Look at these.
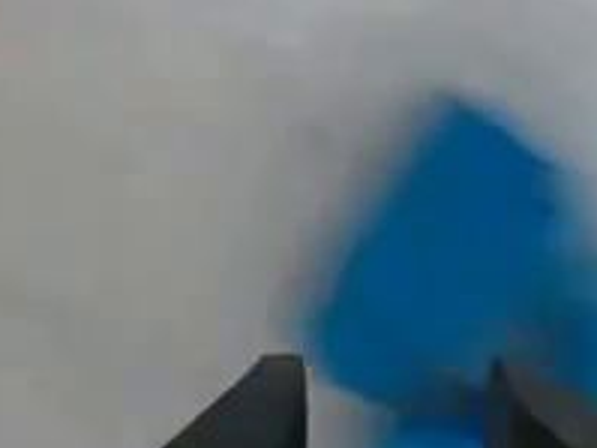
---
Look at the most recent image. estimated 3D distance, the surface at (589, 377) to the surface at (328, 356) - 5.3 cm
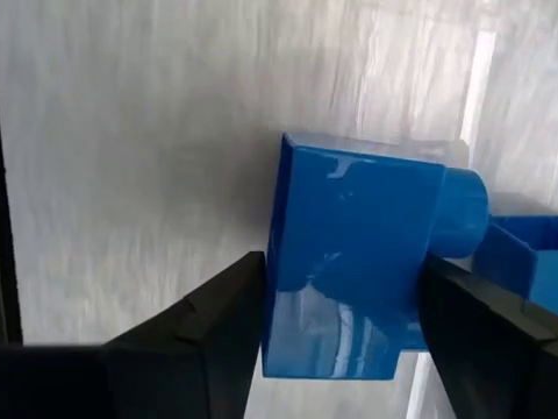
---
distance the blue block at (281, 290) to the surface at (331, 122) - 5.5 cm
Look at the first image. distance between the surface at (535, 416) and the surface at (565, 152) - 11.9 cm
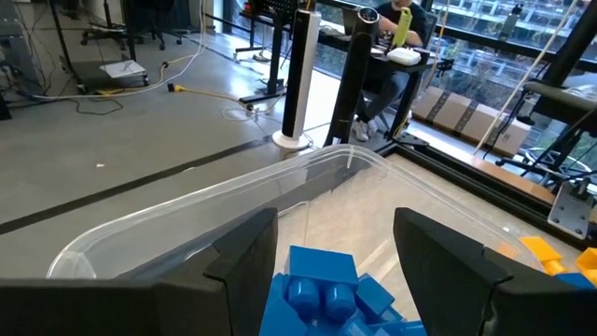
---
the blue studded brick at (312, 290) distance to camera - 25.7 cm
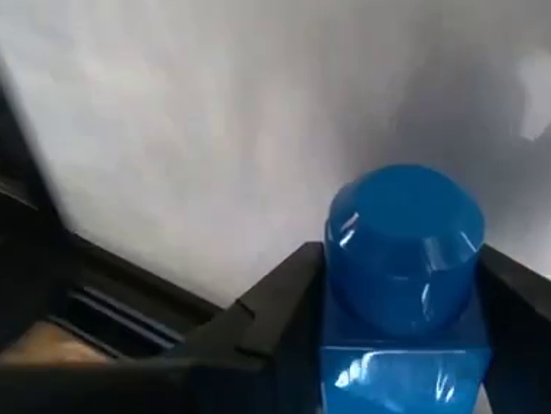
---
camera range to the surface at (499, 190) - 9.9 cm
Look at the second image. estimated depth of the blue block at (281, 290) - 9.1 cm
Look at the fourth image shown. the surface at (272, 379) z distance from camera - 6.2 cm
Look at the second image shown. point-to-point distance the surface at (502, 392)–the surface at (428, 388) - 8.9 cm
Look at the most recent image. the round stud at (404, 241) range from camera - 7.2 cm
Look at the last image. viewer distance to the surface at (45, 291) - 22.2 cm
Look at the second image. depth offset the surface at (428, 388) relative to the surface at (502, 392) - 7.9 cm
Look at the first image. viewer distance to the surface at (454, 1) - 19.4 cm
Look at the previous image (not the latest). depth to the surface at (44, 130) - 201.1 cm
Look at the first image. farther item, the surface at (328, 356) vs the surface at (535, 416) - The surface at (328, 356)
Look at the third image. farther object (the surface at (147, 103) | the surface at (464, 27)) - The surface at (464, 27)
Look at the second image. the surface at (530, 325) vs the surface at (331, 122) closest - The surface at (530, 325)
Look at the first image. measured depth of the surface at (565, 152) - 19.7 cm
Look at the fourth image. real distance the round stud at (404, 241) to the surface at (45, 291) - 19.4 cm
